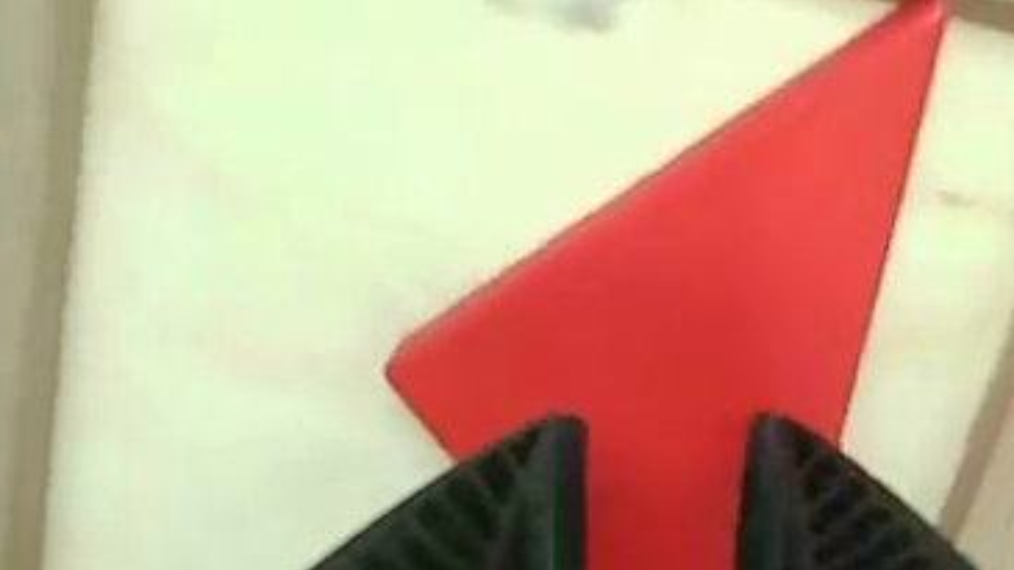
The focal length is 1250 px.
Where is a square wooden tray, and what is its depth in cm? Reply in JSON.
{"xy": [1, 109], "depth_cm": 12.4}
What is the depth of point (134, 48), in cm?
12.8
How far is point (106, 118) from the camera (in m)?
0.130
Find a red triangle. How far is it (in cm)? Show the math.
Location: (720, 307)
Endpoints: (464, 297), (849, 397)
Size in pixels = √((849 − 464)² + (397 − 297)²) = 398 px
Physical size ≈ 4.1 cm
Depth = focal length × physical size ÷ size in pixels = 1250 × 4.1 ÷ 398 = 12.9 cm
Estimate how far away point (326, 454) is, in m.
0.143
